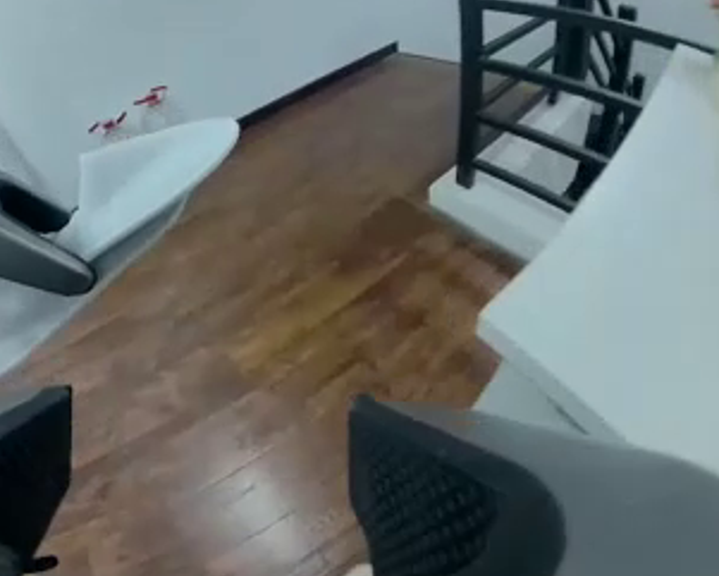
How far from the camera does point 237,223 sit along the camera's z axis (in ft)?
5.304

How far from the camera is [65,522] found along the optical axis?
2.614 ft

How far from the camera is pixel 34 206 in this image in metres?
0.223

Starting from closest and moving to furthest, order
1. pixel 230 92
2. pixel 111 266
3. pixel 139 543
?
1. pixel 111 266
2. pixel 139 543
3. pixel 230 92

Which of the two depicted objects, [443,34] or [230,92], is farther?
[443,34]

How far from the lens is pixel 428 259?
4.777 ft

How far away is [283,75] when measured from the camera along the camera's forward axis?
215.0 centimetres

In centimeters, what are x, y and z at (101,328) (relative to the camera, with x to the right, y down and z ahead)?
(-103.6, 21.0, 124.2)

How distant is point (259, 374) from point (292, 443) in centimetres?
25.3

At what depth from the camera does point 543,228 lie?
4.522 feet

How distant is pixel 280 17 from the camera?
1.895 metres

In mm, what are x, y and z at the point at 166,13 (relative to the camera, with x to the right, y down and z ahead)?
(-947, -1497, 1401)

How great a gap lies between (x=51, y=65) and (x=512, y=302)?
6.953 ft

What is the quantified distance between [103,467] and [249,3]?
2457 mm

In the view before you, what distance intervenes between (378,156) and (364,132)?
0.285m

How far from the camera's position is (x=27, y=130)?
120.6 centimetres

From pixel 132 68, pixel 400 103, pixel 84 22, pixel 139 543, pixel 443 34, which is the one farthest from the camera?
pixel 443 34

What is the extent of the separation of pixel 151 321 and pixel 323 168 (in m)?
1.167

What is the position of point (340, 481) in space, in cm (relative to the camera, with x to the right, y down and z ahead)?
(-2.6, 52.3, 97.1)

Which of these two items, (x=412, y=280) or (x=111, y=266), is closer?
(x=111, y=266)

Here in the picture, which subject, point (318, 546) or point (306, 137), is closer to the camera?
point (318, 546)

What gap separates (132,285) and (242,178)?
2.806ft

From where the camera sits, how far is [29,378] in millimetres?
1068
